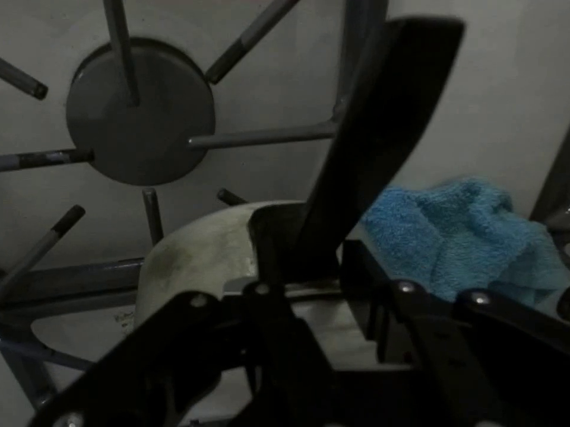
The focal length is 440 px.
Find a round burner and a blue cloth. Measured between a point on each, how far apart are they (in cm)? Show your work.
Round burner: at (137, 137), depth ≈ 24.7 cm
Blue cloth: at (456, 244), depth ≈ 29.7 cm
Offset across the image ≈ 21.6 cm
Depth offset = 29.7 - 24.7 = 5.0 cm
Distance = √(offset across the image² + depth offset²) = √(21.6² + 5.0²) = 22.2 cm
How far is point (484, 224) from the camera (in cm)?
28.4
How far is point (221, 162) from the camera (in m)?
0.280
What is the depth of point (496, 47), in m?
0.251
